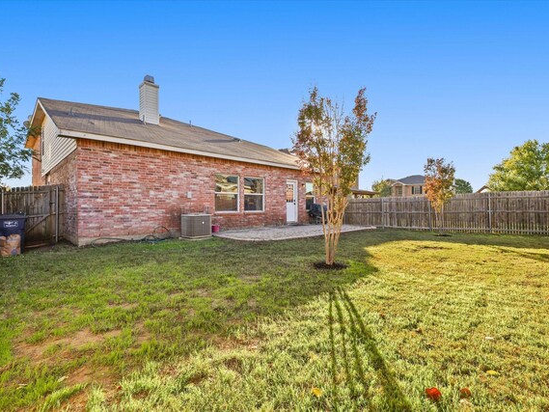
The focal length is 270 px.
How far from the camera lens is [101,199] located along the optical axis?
7985 millimetres

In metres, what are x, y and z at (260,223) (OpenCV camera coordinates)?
(-0.67, 0.80, 12.28)

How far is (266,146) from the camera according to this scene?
18027 millimetres

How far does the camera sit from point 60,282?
4125mm

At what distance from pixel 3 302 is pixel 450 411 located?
4.68 m

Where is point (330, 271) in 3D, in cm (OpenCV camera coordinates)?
(99, 116, 472)

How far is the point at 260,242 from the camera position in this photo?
8053 mm

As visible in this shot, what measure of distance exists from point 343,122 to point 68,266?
234 inches

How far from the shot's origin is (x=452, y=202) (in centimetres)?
1271

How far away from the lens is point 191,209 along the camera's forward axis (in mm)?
9982

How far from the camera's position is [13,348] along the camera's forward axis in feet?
7.31

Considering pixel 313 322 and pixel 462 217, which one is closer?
pixel 313 322

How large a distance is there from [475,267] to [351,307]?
3.46 metres

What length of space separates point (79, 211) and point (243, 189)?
19.5 feet

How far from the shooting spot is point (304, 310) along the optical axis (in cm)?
298

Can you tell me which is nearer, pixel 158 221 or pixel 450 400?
pixel 450 400

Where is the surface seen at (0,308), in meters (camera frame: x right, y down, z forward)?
(-3.20, 1.19, 3.09)

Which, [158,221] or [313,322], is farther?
[158,221]

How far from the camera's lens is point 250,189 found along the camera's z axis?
12.0 meters

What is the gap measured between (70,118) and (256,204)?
293 inches

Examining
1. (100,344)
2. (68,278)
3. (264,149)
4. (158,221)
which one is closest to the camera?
(100,344)

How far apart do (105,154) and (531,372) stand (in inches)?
383

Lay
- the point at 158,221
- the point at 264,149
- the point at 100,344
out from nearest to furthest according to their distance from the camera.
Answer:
the point at 100,344
the point at 158,221
the point at 264,149
